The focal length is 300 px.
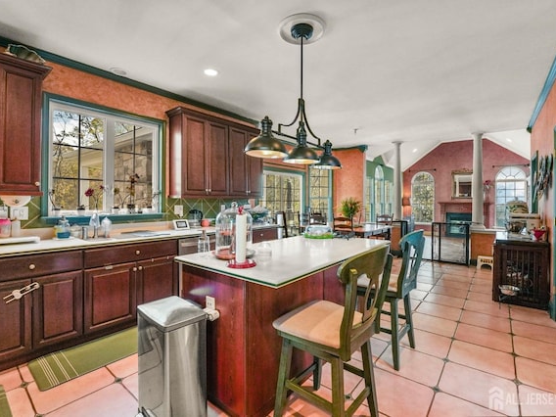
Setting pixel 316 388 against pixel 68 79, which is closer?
pixel 316 388

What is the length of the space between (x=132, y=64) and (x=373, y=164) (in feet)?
26.1

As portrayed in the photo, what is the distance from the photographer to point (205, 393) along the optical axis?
173 centimetres

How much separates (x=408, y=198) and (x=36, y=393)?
11831mm

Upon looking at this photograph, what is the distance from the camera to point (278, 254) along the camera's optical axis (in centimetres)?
225

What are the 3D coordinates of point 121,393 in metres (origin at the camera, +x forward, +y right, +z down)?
(2.04, -1.07, 1.27)

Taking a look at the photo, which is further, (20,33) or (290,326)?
(20,33)

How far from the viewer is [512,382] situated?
214cm

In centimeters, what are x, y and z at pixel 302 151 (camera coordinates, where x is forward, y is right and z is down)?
(261, 22, -50)

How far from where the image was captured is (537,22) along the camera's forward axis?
2380 mm

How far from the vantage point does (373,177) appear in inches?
378

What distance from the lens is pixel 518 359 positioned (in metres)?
2.43

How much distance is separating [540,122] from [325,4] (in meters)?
4.09

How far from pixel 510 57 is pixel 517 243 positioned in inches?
85.1

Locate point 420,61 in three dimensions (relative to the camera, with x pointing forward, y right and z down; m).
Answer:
(3.03, 1.46, -1.51)

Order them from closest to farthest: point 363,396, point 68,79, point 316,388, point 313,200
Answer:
point 363,396, point 316,388, point 68,79, point 313,200

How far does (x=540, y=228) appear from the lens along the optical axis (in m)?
3.70

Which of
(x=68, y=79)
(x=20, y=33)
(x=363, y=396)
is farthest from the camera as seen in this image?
(x=68, y=79)

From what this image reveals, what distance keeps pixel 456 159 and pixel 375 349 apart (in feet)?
34.0

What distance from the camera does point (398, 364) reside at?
2.30m

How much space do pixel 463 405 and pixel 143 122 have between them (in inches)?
165

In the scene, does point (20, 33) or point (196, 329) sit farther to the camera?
point (20, 33)

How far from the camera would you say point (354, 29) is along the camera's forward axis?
247cm
